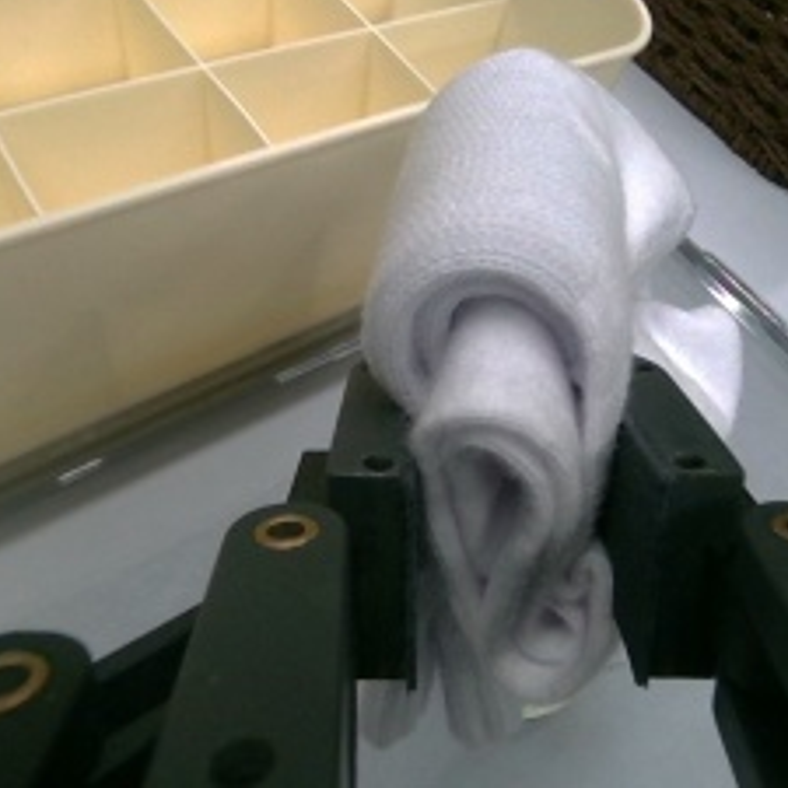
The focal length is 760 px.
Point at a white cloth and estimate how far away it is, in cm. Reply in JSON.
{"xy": [541, 197], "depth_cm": 8.3}
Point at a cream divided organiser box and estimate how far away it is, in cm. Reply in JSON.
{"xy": [40, 152], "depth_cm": 19.5}
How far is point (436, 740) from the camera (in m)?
0.170
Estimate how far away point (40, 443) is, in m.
0.186
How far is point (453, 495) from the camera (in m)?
0.082
